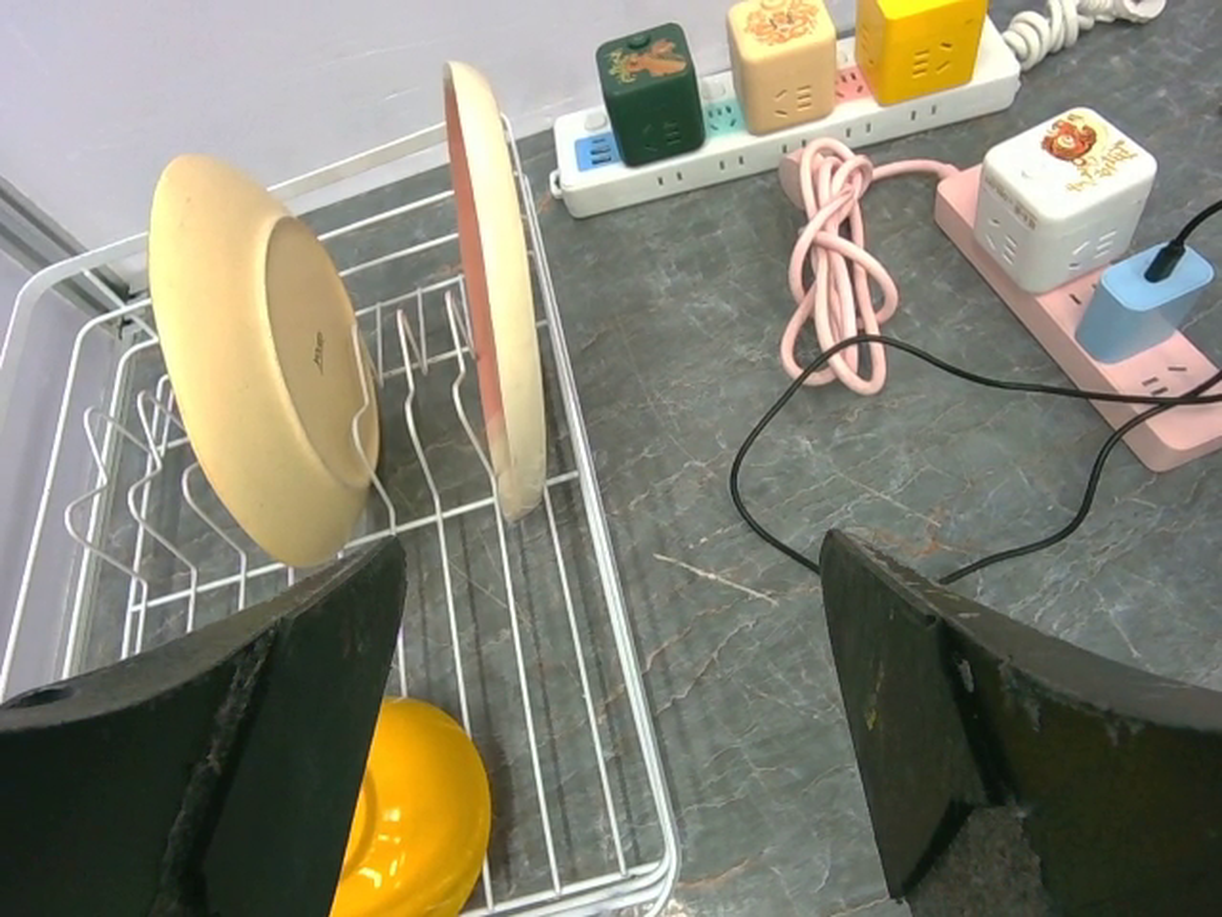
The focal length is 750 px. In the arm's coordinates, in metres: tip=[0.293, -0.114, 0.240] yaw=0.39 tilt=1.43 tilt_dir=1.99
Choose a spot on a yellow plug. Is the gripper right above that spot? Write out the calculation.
Yellow plug: pixel (919, 46)
Spot straight below the gripper: (727, 757)
Error right in the picture ≈ 0.150 m
Error up in the picture ≈ 0.373 m
Picture right, in the arm's axes = (cos(yaw), sin(yaw)) = (cos(0.39), sin(0.39)) = (0.925, 0.380)
Picture up, in the arm's axes = (-sin(yaw), cos(yaw)) = (-0.380, 0.925)
Move = error right × picture right + error up × picture up = 0.150 × (0.925, 0.380) + 0.373 × (-0.380, 0.925) = (-0.003, 0.402) m
Target = tip + move = (0.293, -0.114) + (-0.003, 0.402) = (0.290, 0.288) m
Length of the move = √((-0.003)² + 0.402²) = 0.402 m
Lined up (within 0.02 m)? 0.402 ≥ 0.02, so no
